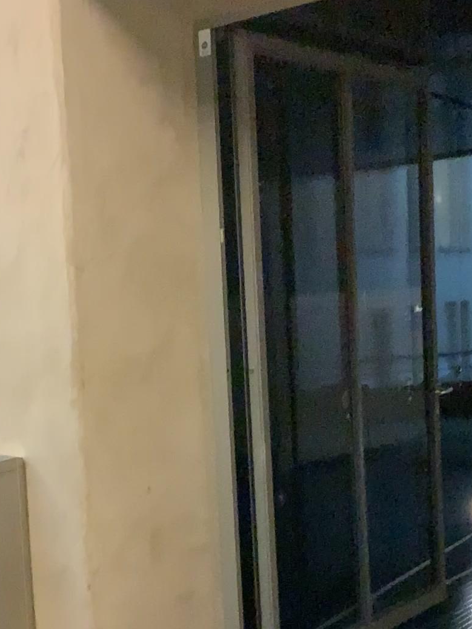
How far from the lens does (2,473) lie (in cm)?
325

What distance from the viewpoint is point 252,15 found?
11.7ft

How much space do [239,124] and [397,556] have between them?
2.50 metres

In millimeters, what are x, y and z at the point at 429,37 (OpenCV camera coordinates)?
(875, -1251, 4563)

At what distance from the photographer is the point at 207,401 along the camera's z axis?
3632 mm

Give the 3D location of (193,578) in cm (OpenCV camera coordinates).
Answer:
(-16, 99, 358)

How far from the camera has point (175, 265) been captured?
3534 millimetres

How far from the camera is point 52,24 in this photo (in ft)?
10.5

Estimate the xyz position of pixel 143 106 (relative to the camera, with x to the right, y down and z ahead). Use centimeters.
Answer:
(-33, -73, 345)

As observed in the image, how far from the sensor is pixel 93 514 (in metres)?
3.28

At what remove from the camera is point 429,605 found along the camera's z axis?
461 centimetres

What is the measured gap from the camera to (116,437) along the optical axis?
11.0 ft

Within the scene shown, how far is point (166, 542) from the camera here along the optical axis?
3.50m
